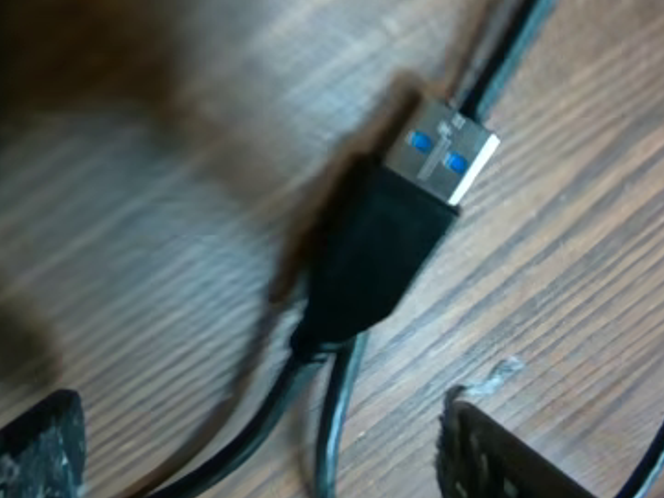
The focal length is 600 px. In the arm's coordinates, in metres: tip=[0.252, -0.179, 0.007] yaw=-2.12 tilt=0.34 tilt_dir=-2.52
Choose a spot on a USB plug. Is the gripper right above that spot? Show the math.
USB plug: at (385, 223)
Going straight down, the gripper lands at: (235, 346)
Error right in the picture: about 0.023 m
Error up in the picture: about 0.028 m
Picture right, in the arm's axes = (cos(yaw), sin(yaw)) = (cos(-2.12), sin(-2.12)) = (-0.522, -0.853)
Picture up, in the arm's axes = (-sin(yaw), cos(yaw)) = (0.853, -0.522)
Move = error right * picture right + error up * picture up = 0.023 * (-0.522, -0.853) + 0.028 * (0.853, -0.522) = (0.012, -0.034) m
Goal = tip + move = (0.252, -0.179) + (0.012, -0.034) = (0.264, -0.213) m
Length of the move = sqrt(0.012^2 + (-0.034)^2) = 0.036 m
Lined up (within 0.02 m)? 0.036 >= 0.02, so no
